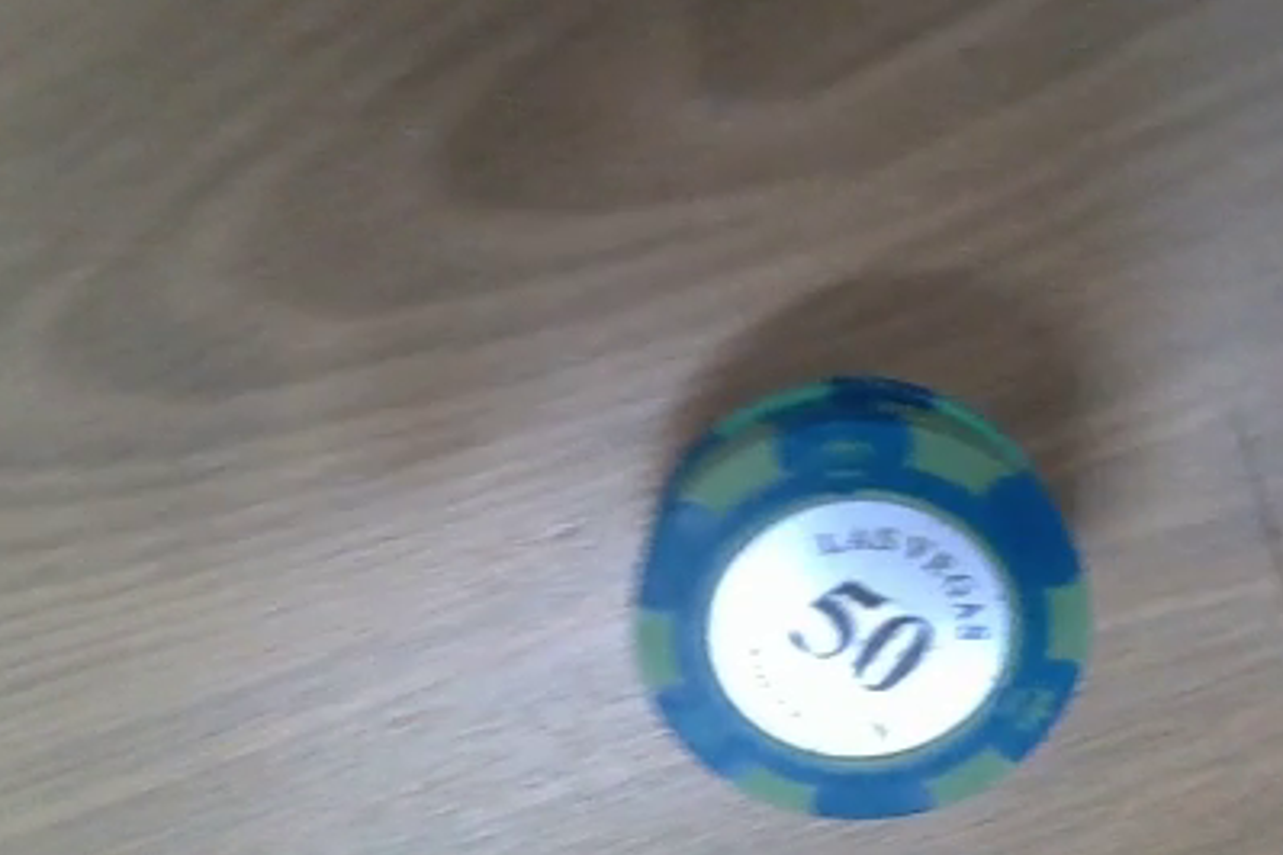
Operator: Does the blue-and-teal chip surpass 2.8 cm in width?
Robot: yes
